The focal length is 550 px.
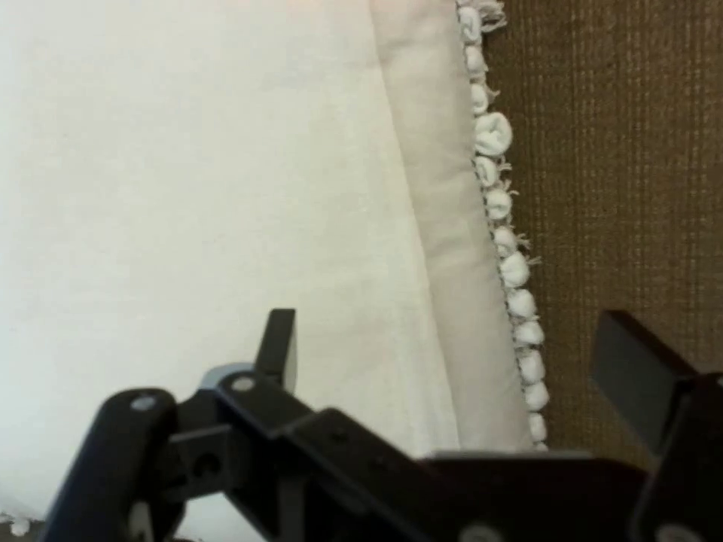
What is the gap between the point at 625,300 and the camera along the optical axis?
0.336m

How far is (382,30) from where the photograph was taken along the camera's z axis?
0.800ft

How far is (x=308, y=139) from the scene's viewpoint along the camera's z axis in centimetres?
25.3

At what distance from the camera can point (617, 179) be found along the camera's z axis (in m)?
0.321

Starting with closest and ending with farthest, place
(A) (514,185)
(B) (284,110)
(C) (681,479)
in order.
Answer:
(C) (681,479)
(B) (284,110)
(A) (514,185)

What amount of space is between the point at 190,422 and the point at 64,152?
26.3 centimetres

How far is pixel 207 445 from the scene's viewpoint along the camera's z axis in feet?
0.363

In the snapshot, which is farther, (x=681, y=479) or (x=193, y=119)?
(x=193, y=119)

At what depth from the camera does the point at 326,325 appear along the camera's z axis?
0.270 meters

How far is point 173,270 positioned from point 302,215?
0.086m

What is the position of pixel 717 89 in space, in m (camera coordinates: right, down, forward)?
(0.184, -0.094, 0.296)

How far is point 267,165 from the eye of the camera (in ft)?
0.864

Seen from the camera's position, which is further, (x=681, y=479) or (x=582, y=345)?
(x=582, y=345)

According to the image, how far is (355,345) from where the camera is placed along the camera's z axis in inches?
10.53

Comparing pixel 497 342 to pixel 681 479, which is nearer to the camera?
pixel 681 479

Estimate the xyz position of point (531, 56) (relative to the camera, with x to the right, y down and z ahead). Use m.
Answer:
(0.096, -0.122, 0.320)

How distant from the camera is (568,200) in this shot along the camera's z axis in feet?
1.090

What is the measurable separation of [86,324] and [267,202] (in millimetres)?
151

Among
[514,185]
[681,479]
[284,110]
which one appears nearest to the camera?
[681,479]

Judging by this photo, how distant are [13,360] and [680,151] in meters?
0.420

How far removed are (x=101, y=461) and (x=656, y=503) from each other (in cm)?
8.3

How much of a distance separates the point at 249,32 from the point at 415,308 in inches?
5.91

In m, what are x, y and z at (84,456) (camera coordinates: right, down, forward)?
(-0.047, 0.031, 0.091)
